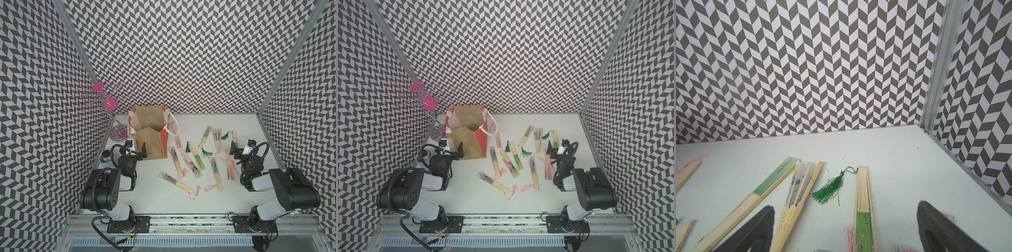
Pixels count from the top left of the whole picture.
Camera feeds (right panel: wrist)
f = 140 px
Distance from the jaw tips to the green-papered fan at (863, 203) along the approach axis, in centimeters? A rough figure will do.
11 cm.

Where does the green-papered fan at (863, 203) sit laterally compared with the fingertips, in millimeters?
Right 57 mm.

